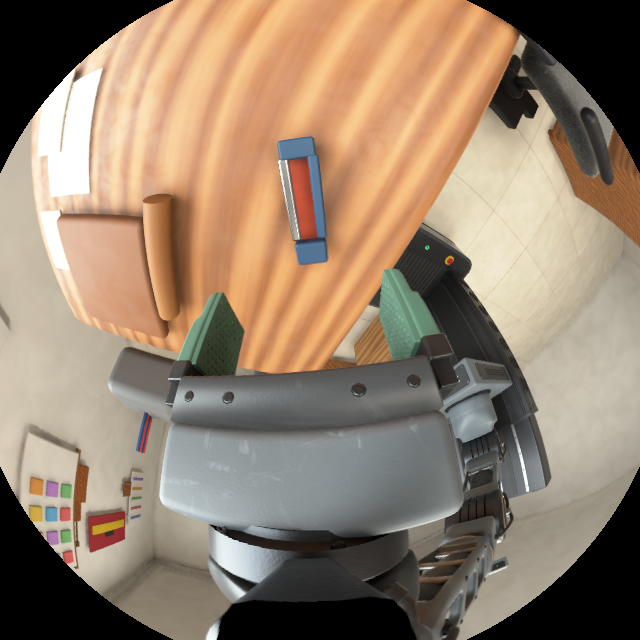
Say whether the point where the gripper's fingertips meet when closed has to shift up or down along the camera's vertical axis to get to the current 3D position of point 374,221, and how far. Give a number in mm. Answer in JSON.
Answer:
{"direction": "up", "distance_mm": 100}

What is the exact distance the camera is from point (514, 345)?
2.003 m

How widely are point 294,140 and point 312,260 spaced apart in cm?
12.7

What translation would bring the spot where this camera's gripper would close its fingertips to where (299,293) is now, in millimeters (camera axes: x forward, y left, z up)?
(158, 19, 26)

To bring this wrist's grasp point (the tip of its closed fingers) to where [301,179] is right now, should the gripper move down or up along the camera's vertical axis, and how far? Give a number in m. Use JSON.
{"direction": "up", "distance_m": 0.123}

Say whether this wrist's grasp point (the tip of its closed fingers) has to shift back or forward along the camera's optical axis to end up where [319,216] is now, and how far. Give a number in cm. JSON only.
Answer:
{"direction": "forward", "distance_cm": 5.5}

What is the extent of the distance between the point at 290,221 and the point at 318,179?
49 mm

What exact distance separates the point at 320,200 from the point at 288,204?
0.030 m

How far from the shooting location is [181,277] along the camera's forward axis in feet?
0.828

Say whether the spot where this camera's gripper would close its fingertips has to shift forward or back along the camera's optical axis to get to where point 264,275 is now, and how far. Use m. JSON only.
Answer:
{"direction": "forward", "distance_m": 0.133}

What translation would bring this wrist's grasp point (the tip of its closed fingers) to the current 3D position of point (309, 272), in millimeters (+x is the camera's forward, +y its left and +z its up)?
(134, 4, 50)

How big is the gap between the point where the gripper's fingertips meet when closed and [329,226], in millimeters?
130

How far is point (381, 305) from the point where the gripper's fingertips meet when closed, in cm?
4.8

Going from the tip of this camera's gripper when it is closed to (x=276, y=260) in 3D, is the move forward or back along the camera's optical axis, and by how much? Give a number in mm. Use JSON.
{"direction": "forward", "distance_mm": 118}

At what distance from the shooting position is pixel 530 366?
8.263 ft

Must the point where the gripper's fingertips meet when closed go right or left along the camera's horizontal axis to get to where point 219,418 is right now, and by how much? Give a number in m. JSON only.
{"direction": "left", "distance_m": 0.023}

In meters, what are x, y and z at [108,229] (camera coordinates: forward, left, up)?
(0.153, 0.267, 0.114)

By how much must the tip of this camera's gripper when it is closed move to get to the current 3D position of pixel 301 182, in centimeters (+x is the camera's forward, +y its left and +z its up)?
(4.2, 0.8, 12.1)

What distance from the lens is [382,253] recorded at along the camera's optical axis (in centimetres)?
24.7

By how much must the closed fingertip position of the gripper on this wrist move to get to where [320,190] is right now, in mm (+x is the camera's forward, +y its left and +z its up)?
(36, -10, 106)
